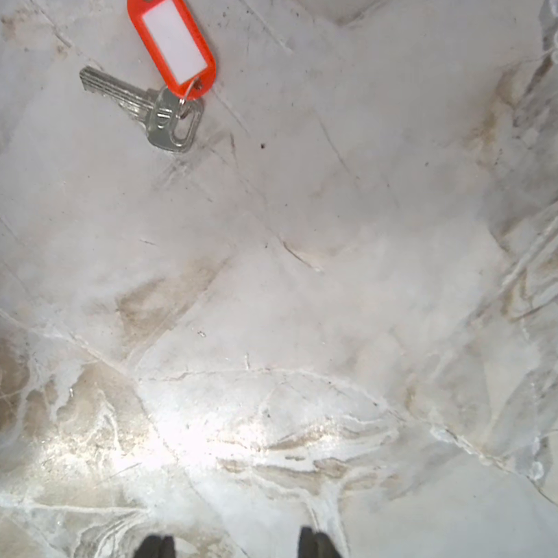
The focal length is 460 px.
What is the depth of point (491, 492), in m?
0.22
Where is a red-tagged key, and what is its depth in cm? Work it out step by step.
Position in the image: (158, 10)
Edge pixels: (148, 49), (195, 23)
Size in the image = √((195 − 148)² + (49 − 23)²) = 54 px
True size ≈ 2.2 cm
Depth = focal length × true size ÷ size in the image = 460 × 2.2 ÷ 54 = 18.7 cm
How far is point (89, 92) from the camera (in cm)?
19.6
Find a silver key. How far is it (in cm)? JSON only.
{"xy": [153, 107], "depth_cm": 19.6}
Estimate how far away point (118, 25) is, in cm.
19.2
